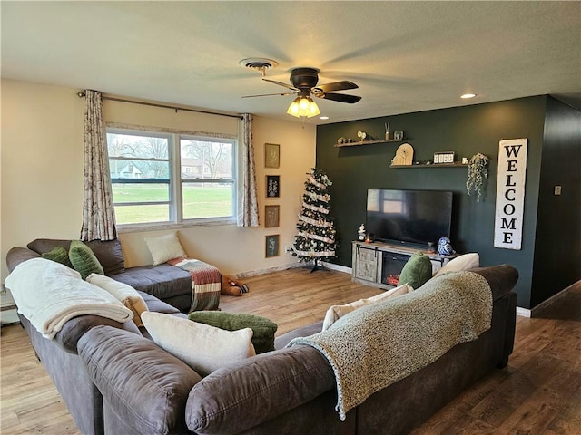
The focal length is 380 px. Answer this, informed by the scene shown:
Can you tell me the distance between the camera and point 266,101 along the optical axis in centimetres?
471

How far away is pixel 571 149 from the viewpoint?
4.87 m

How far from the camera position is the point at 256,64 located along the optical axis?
314 cm

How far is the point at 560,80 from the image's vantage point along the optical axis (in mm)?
3590

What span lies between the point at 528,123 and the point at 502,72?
1243mm

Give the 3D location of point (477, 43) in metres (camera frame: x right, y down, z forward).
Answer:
(1.32, -1.23, 2.67)

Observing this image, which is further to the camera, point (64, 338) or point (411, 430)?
point (411, 430)

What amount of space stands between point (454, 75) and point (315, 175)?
119 inches

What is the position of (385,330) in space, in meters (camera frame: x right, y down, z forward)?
(0.46, 0.55, 1.84)

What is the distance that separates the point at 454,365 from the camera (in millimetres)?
2441

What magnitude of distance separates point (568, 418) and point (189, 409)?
8.51 ft

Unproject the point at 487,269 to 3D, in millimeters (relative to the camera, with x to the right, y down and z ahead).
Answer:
(1505, 398, 2881)

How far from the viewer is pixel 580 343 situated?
3619 millimetres

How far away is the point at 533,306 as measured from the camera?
14.5ft

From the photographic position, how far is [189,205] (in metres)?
5.32

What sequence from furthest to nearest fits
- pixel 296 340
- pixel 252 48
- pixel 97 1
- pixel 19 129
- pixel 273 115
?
pixel 273 115 → pixel 19 129 → pixel 252 48 → pixel 97 1 → pixel 296 340

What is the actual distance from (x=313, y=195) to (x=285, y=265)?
4.31ft

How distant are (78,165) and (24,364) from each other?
2.18 meters

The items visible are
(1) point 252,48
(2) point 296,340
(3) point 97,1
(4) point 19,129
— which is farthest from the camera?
(4) point 19,129

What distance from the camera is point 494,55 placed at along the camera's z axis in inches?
115

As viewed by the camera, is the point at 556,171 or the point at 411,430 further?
the point at 556,171

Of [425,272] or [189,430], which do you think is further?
[425,272]

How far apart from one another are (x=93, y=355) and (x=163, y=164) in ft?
12.4
